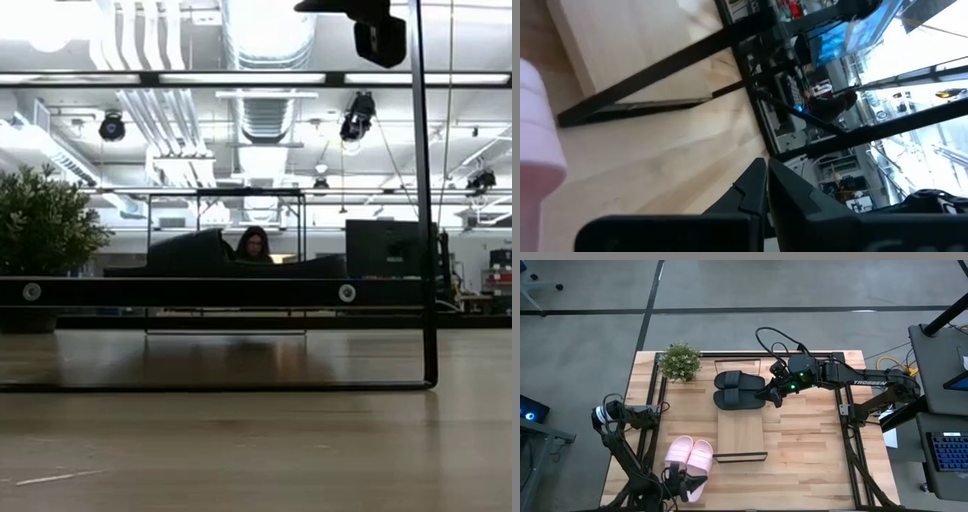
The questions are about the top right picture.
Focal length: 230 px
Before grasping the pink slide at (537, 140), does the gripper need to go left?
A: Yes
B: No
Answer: A
